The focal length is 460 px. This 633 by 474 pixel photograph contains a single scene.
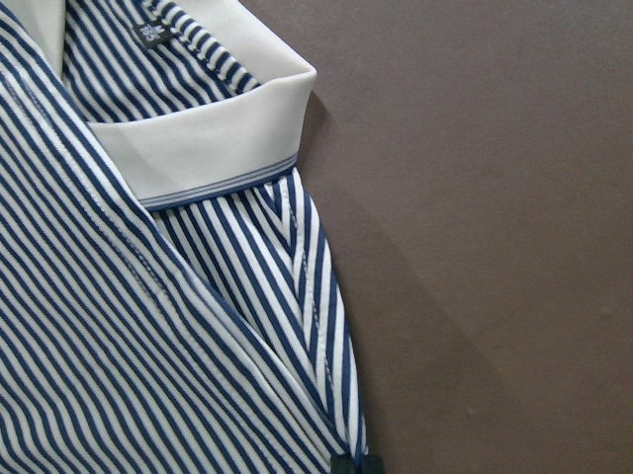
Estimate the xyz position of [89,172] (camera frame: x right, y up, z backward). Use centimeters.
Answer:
(-10.0, 2.8, -20.0)

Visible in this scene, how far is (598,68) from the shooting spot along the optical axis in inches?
7.49

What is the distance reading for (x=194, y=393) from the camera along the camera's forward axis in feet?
0.602

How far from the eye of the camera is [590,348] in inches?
7.06

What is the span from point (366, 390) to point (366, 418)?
1.1 centimetres

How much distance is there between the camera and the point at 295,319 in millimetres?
184

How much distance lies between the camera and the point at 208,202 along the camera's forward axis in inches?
7.81

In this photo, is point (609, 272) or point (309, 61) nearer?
point (609, 272)

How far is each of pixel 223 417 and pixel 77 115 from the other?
149mm

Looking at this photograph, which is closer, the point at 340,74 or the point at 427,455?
the point at 427,455

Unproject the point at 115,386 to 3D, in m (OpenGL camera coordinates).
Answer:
(-0.084, -0.062, -0.189)

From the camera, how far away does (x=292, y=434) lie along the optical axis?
0.176 m

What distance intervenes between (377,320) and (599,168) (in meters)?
0.110

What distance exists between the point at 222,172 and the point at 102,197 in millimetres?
52

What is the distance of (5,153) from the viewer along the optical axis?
212 mm

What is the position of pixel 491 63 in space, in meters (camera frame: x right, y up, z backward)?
(0.074, 0.074, -0.196)

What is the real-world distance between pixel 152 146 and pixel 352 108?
0.091 meters

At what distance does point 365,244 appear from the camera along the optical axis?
196 millimetres

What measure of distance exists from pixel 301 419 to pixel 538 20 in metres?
0.193

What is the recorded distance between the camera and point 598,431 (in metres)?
0.176
